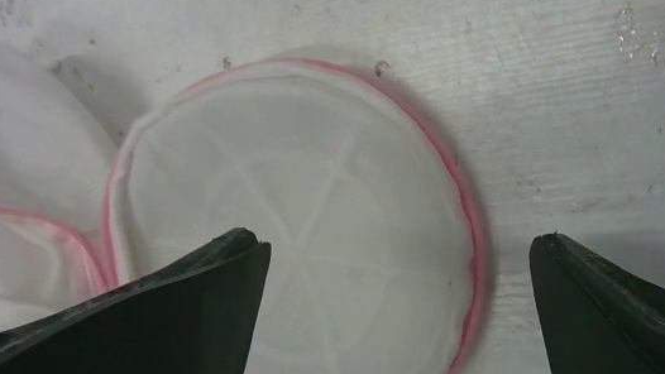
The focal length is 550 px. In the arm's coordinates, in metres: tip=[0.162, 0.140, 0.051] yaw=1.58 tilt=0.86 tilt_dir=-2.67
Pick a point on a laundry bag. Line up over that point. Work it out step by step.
Laundry bag: pixel (286, 153)
Where the gripper would land: (464, 207)
Offset right in the picture: about -0.072 m
Offset up in the picture: about 0.017 m
Picture right, in the arm's axes = (cos(yaw), sin(yaw)) = (cos(1.58), sin(1.58)) = (-0.009, 1.000)
Picture up, in the arm's axes = (-sin(yaw), cos(yaw)) = (-1.000, -0.009)
Move = offset right * picture right + offset up * picture up = -0.072 * (-0.009, 1.000) + 0.017 * (-1.000, -0.009) = (-0.016, -0.072) m
New position = tip + move = (0.162, 0.140) + (-0.016, -0.072) = (0.146, 0.068) m
Distance to move = sqrt((-0.016)^2 + (-0.072)^2) = 0.074 m
Lined up before moving (within 0.02 m)? 0.074 >= 0.02, so no
